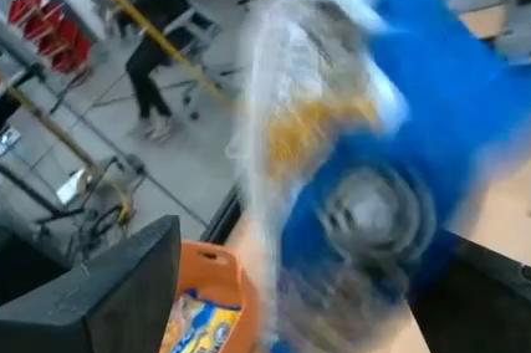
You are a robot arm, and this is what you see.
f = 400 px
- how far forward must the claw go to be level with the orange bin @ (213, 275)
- Around 28.9 centimetres forward.
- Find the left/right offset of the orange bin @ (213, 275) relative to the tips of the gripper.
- My estimate is 5.6 centimetres left.
